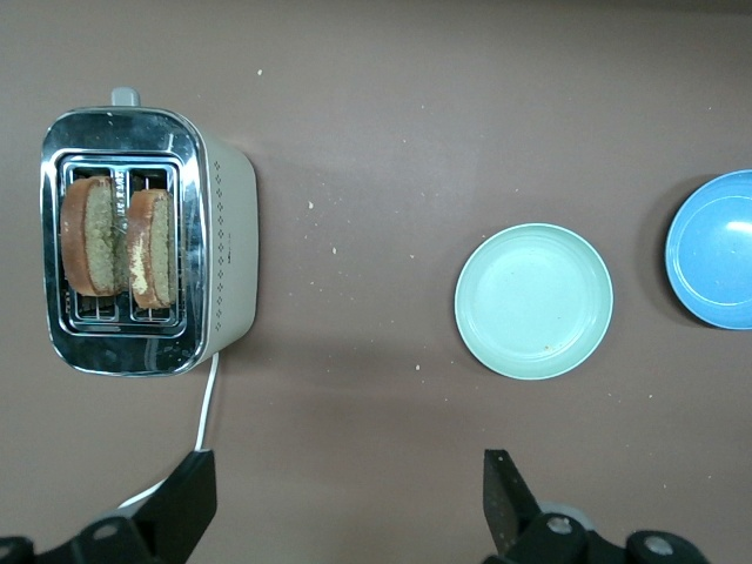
Depth to the mint-green plate at pixel (534, 302), please.
58.1 cm
Depth to the blue plate at pixel (710, 249), please.
57.0 cm
Estimate the mint-green plate at pixel (534, 302)'s real width, not how big it looks in the image.
19.8 cm
need distance the mint-green plate at pixel (534, 302) to the blue plate at pixel (710, 249)
23.1 cm
